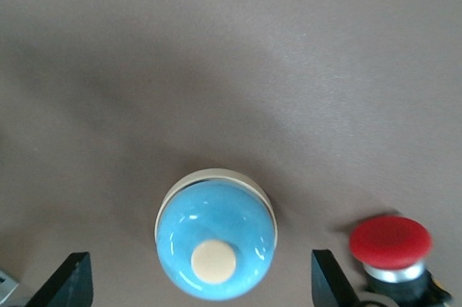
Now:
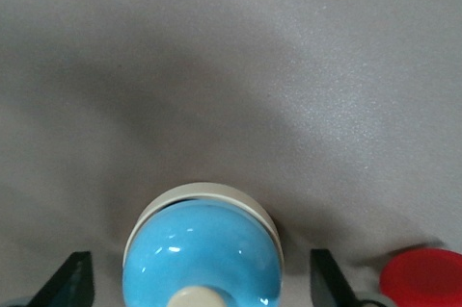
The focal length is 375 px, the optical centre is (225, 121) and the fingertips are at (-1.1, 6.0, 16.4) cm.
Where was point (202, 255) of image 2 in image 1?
[215, 219]
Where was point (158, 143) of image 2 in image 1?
[178, 138]
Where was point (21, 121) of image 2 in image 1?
[74, 123]
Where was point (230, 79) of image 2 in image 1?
[233, 89]
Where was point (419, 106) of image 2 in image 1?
[378, 108]
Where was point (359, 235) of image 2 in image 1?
[334, 207]
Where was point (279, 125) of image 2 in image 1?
[271, 124]
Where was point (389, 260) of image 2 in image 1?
[357, 226]
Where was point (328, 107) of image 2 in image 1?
[308, 109]
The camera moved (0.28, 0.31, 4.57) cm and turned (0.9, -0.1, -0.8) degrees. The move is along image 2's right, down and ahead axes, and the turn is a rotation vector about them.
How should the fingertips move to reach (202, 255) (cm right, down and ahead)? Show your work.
Same point in image 1: (215, 219)
Lens distortion: small
Without the rotation = (215, 219) rotated by (-0.9, 0.1, 0.8) degrees = (214, 225)
Parallax in y = 225 - 255 = -30 px
Pixels from centre = 225 - 121 = 104 px
Depth = (focal length · move down - pixels from centre · move ahead) / parallax = (375 · 0.31 - 104 · 4.57) / (-30) = (116.25 - 475.28) / (-30) = -359.03 / (-30) = 12.0 cm
Right of the camera = (x - centre x) · depth / focal length = (202 - 225) · 12.0 / 375 = -0.7 cm
Down from the camera = (y - centre y) · depth / focal length = (255 - 121) · 12.0 / 375 = 4.3 cm
From the fingertips = (right, down, depth) - fingertips = (-0.7, 4.3, 12.0) - (-1.1, 6.0, 16.4) = (0.4, -1.7, -4.4) cm
Between the fingers? no
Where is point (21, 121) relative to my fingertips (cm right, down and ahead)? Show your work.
Same point in image 1: (74, 123)
Lens distortion: small
Without the rotation = (74, 123) rotated by (-0.9, 0.1, 0.8) degrees = (75, 127)
Parallax in x = 75 - 21 = 54 px
Pixels from centre = 75 - 225 = -150 px
Depth = (focal length · move right - pixels from centre · move ahead) / parallax = (375 · 0.28 - (-150) · 4.57) / 54 = (105 - (-685.5)) / 54 = 790.5 / 54 = 14.6 cm
Right of the camera = (x - centre x) · depth / focal length = (21 - 225) · 14.6 / 375 = -7.9 cm
Down from the camera = (y - centre y) · depth / focal length = (121 - 121) · 14.6 / 375 = 0.0 cm
From the fingertips = (right, down, depth) - fingertips = (-7.9, 0.0, 14.6) - (-1.1, 6.0, 16.4) = (-6.8, -6.0, -1.8) cm
Between the fingers? no
